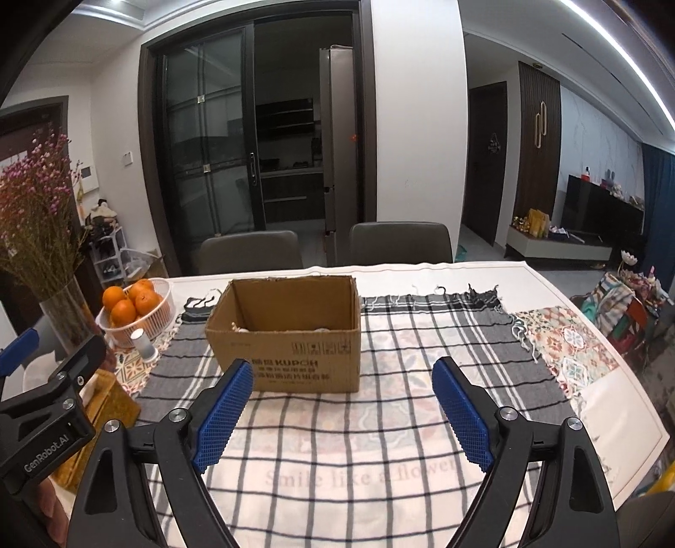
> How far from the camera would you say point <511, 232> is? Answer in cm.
237
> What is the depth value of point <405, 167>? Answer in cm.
142
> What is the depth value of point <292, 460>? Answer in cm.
32
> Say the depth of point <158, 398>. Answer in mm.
390
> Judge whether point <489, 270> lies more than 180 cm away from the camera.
no
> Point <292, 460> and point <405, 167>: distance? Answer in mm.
1551
